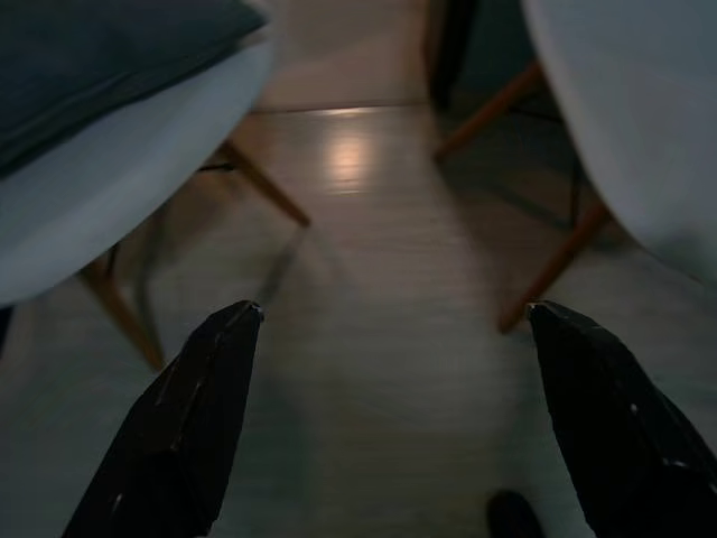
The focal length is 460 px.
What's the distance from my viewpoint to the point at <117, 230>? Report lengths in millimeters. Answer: It's roughly 403 millimeters from the lens.
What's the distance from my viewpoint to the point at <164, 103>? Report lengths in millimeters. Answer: It's roughly 421 millimeters from the lens.
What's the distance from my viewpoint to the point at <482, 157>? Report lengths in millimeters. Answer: It's roughly 934 millimeters from the lens.
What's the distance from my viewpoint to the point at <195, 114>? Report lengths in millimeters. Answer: It's roughly 425 millimeters from the lens.
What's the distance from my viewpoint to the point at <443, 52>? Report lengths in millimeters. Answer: It's roughly 820 millimeters from the lens.
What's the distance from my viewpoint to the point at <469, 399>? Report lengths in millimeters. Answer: It's roughly 810 millimeters from the lens.
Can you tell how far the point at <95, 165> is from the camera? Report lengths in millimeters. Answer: It's roughly 410 millimeters from the lens.
